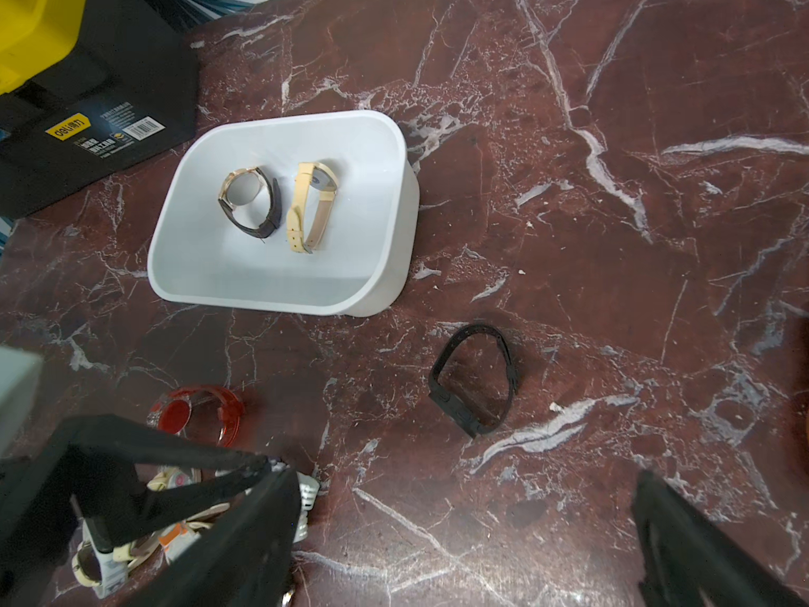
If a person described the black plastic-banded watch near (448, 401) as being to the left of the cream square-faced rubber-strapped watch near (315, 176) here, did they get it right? no
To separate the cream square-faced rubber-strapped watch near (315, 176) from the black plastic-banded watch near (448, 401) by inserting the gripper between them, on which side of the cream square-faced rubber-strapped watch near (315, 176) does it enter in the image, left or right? right
